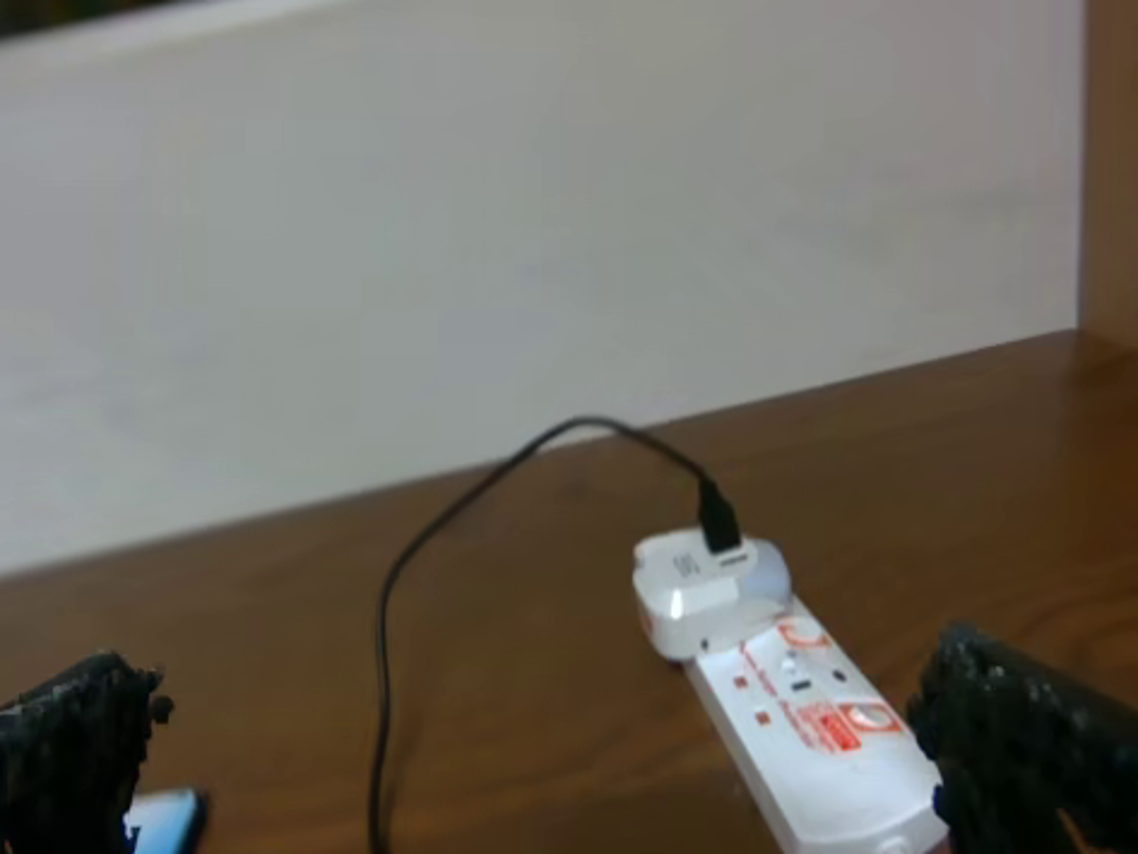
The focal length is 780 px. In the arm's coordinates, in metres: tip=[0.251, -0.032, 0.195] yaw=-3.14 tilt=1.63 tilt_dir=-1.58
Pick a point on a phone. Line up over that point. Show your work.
Phone: at (164, 819)
Going straight down, the gripper lands: below the image
Gap right in the image ≈ -0.201 m
Gap up in the image ≈ 0.190 m
Image right, in the arm's axes = (cos(yaw), sin(yaw)) = (cos(-3.14), sin(-3.14)) = (-1.000, -0.002)
Image up, in the arm's axes = (-sin(yaw), cos(yaw)) = (0.002, -1.000)
Move = gap right × image right + gap up × image up = -0.201 × (-1.000, -0.002) + 0.190 × (0.002, -1.000) = (0.201, -0.190) m
Target = tip + move = (0.251, -0.032) + (0.201, -0.190) = (0.452, -0.222) m
Length of the move = √(0.201² + (-0.190)²) = 0.277 m
Lined up before the move (within 0.02 m)? 0.277 ≥ 0.02, so no
